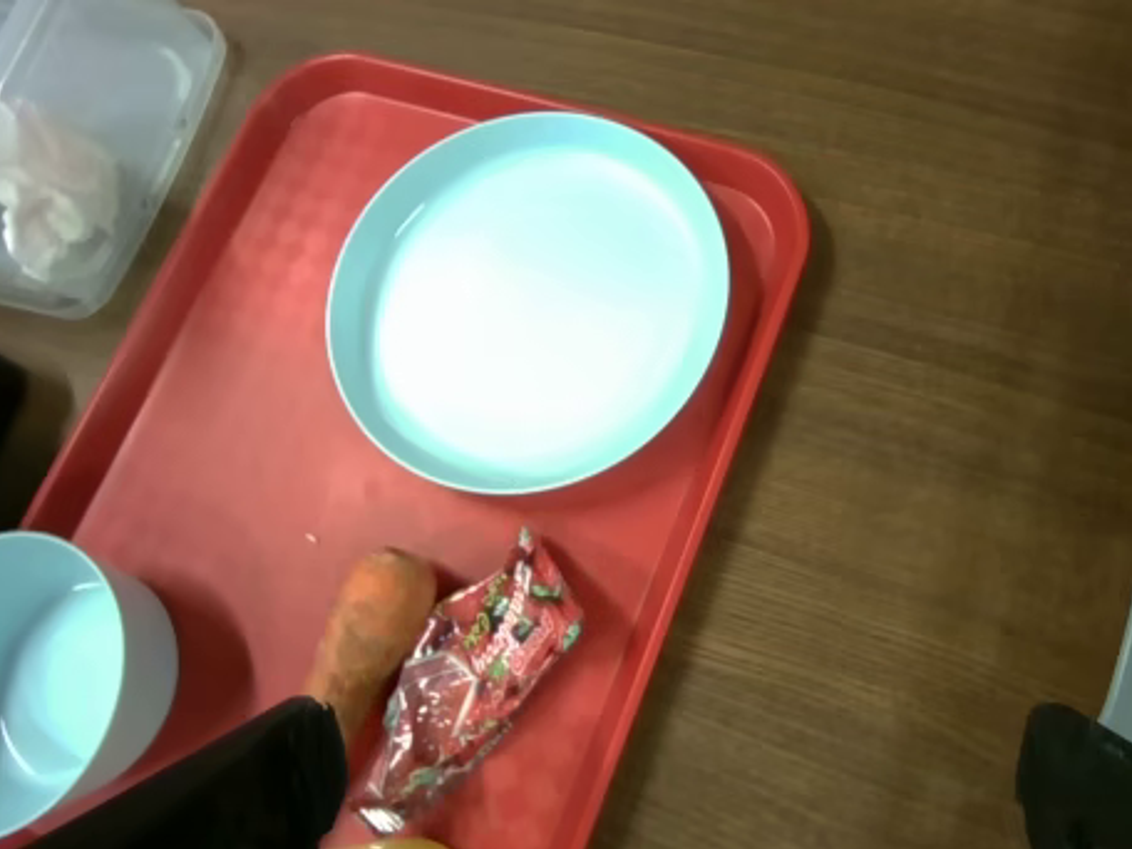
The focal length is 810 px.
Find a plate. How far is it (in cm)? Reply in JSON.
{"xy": [530, 286], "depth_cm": 37.9}
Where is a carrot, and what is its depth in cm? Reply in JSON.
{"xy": [381, 609], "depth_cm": 31.2}
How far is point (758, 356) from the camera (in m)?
0.343
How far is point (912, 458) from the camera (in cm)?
34.1
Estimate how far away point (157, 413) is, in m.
0.391
